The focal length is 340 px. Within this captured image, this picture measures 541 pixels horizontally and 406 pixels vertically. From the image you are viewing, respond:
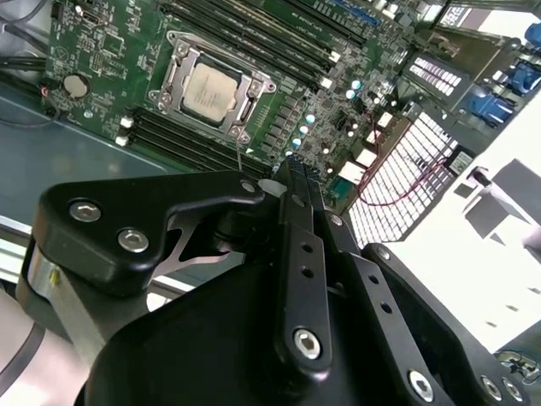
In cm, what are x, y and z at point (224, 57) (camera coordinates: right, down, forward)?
(-4.0, -12.5, 29.0)

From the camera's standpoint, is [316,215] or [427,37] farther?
[427,37]

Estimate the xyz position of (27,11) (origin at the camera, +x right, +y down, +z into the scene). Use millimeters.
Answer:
(-211, -167, 291)

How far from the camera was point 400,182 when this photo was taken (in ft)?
0.856

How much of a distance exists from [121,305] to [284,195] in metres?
0.067

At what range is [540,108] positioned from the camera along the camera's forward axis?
16.0cm

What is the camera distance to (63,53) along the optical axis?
11.62 inches

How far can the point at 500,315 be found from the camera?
0.486 m

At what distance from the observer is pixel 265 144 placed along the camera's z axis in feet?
1.081

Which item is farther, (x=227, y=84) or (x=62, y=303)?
(x=227, y=84)

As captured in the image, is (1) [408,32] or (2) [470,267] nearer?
(1) [408,32]

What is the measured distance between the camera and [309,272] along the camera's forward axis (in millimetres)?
84

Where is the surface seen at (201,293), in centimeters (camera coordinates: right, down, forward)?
(-1.5, 2.0, 7.3)

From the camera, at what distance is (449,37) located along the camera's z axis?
0.780ft

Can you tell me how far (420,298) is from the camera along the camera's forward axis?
9.8 centimetres

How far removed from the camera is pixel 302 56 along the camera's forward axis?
0.944ft

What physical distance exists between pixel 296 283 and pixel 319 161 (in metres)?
0.275

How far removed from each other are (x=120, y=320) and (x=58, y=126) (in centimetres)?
31.9

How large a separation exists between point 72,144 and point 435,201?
0.993ft

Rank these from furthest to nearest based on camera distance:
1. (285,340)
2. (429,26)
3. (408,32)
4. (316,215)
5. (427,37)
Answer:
(429,26) → (427,37) → (408,32) → (316,215) → (285,340)

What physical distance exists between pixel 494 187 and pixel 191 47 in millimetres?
342

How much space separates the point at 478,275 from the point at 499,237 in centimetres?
11.4

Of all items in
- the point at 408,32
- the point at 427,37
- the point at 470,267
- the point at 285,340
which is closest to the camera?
the point at 285,340
